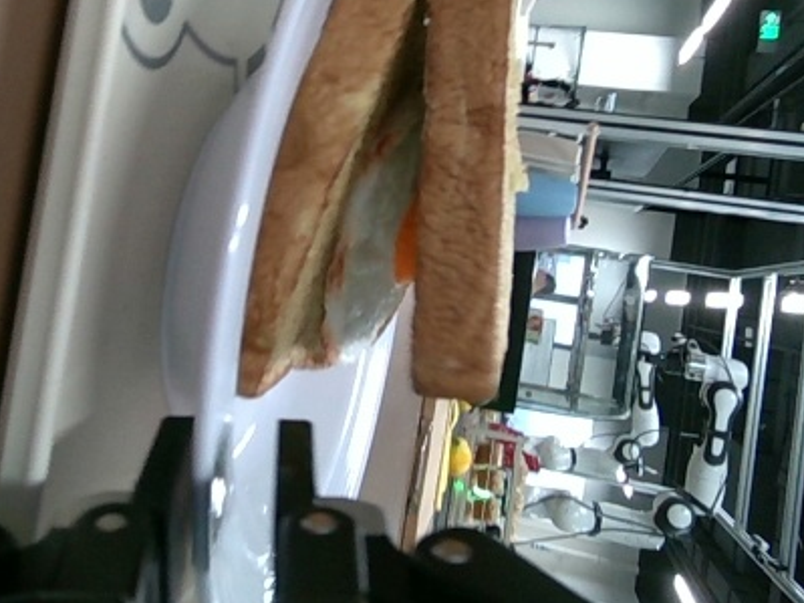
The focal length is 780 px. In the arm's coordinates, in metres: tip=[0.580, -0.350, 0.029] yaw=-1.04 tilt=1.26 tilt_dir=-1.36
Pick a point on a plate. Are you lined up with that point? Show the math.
Plate: pixel (220, 309)
Where the gripper would land, going straight down: (100, 459)
Gap right in the image ≈ 0.000 m
Gap up in the image ≈ 0.044 m
Image right, in the arm's axes = (cos(yaw), sin(yaw)) = (cos(-1.04), sin(-1.04)) = (0.506, -0.862)
Image up, in the arm's axes = (-sin(yaw), cos(yaw)) = (0.862, 0.506)
Move = gap right × image right + gap up × image up = 0.000 × (0.506, -0.862) + 0.044 × (0.862, 0.506) = (0.038, 0.022) m
New position = tip + move = (0.580, -0.350) + (0.038, 0.022) = (0.618, -0.328) m
Length of the move = √(0.038² + 0.022²) = 0.044 m
Lined up (within 0.02 m)? 0.044 ≥ 0.02, so no
